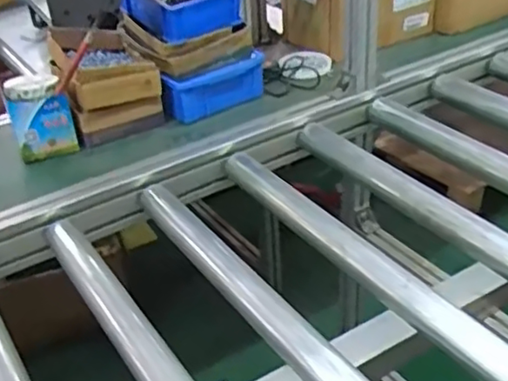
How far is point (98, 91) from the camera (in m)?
1.039
